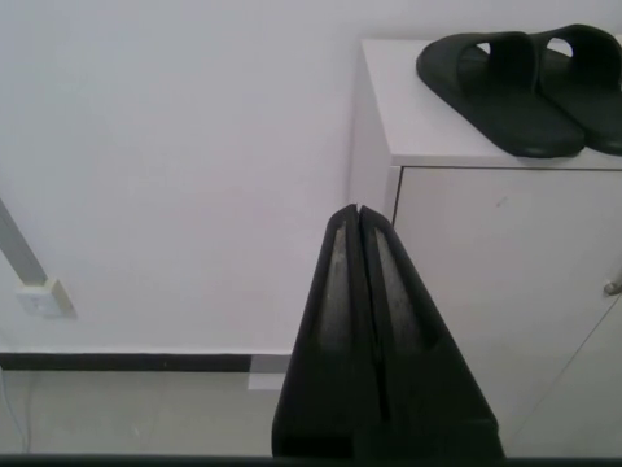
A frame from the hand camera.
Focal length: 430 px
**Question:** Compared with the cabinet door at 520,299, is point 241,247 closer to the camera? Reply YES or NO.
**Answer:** NO

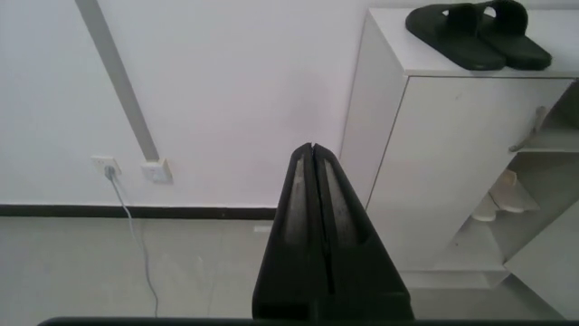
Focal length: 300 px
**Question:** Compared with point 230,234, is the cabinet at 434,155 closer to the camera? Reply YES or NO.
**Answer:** YES

